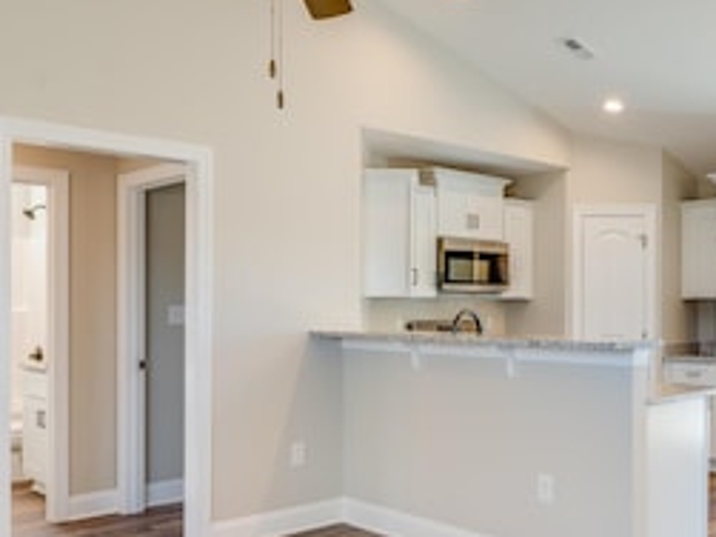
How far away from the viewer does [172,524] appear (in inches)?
192

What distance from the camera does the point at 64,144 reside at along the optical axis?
3.95 meters

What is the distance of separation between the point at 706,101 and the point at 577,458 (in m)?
2.87

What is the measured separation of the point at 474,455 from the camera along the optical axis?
13.4 ft

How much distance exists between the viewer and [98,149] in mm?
4090

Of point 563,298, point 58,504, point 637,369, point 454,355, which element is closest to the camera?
point 637,369

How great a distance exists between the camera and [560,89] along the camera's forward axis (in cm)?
560

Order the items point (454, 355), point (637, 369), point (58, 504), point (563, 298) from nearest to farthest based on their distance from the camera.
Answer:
point (637, 369) < point (454, 355) < point (58, 504) < point (563, 298)

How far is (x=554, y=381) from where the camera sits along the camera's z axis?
3.69m

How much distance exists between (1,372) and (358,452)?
1.99 meters

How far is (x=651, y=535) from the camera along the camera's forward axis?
347 centimetres

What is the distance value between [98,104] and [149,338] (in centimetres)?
173

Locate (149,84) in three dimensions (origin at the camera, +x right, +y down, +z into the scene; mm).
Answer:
(-1000, -892, 4209)

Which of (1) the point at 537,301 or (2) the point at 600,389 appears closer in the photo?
(2) the point at 600,389

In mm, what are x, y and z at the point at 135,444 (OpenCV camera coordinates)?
(-1353, 1096, 5217)

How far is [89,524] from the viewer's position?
194 inches

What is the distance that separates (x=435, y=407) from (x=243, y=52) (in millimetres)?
2142

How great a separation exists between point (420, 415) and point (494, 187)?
2297mm

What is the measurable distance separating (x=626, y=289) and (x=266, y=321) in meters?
2.98

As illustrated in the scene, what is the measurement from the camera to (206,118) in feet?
14.4

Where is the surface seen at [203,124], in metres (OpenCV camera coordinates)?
(-0.77, -0.73, 4.38)

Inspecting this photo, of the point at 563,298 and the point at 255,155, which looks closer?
the point at 255,155
